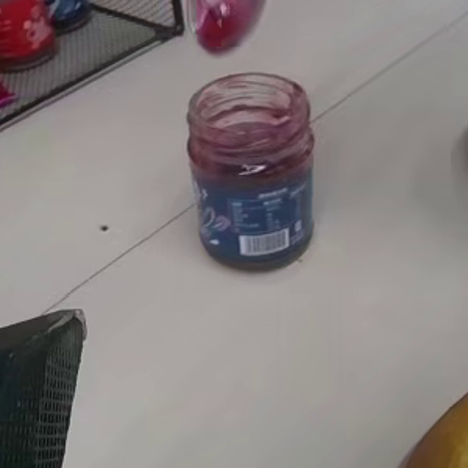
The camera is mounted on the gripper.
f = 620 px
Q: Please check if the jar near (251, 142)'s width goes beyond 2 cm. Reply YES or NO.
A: YES.
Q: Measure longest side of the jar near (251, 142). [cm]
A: Roughly 9.0 cm at its longest.
